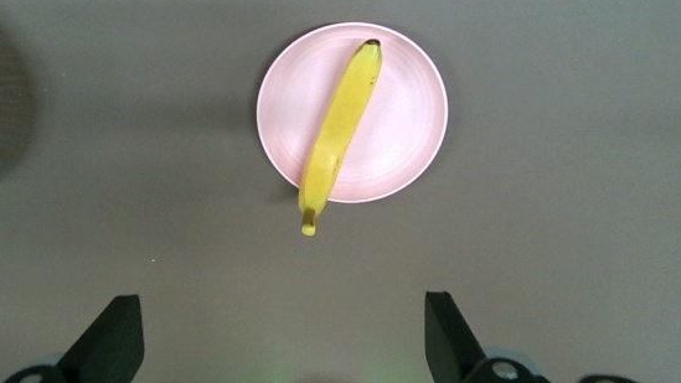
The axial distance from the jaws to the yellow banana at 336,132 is 33 centimeters.
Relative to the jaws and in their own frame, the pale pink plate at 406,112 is 11 centimeters right, 4 centimeters up and 35 centimeters forward.
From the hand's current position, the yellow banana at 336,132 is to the right.
